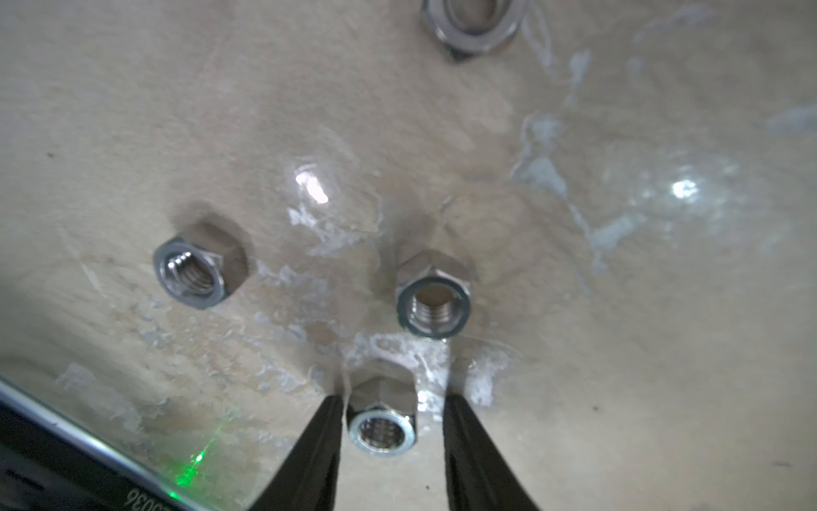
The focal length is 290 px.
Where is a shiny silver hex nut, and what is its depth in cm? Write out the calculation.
Location: (381, 409)
Endpoints: (381, 455), (382, 377)
Apparent size = sqrt((382 - 381)^2 + (455 - 377)^2) = 78 px
Actual size ≈ 2.2 cm
Distance = focal length * actual size / apparent size = 290 * 2.2 / 78 = 8.2 cm
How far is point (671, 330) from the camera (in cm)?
7.1
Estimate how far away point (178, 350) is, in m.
0.090
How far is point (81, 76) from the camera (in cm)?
6.0
